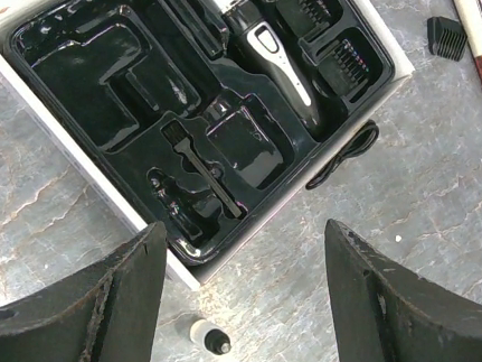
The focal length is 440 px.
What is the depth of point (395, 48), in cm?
38.7
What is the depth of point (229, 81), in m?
0.33
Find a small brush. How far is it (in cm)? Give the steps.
Position in the image: (175, 132)
Edges: (169, 125), (235, 218)
Span in the image = √((235 - 169)² + (218 - 125)²) = 114 px
Actual span ≈ 8.0 cm
Depth = focal length × actual span / span in the image = 440 × 8.0 / 114 = 30.9 cm
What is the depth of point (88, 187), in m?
0.33
